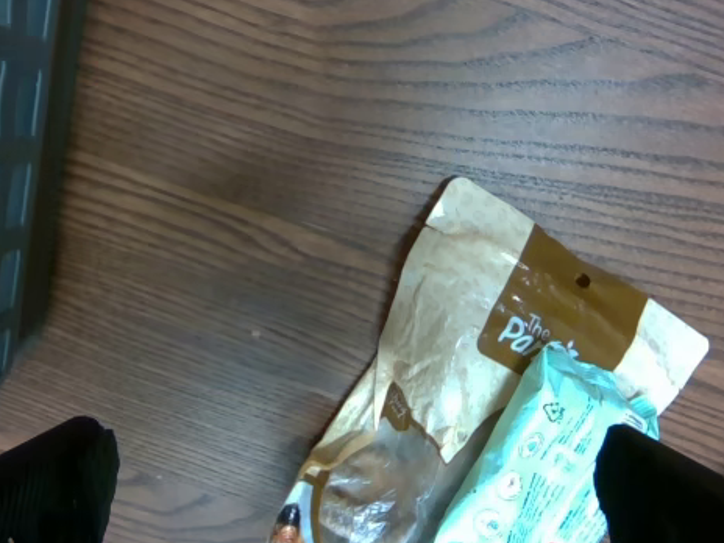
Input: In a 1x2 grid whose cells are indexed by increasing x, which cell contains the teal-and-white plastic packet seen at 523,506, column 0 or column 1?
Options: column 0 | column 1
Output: column 1
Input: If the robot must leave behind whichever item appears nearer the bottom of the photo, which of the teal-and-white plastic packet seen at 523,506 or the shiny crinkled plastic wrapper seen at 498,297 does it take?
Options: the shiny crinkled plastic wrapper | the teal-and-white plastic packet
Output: the shiny crinkled plastic wrapper
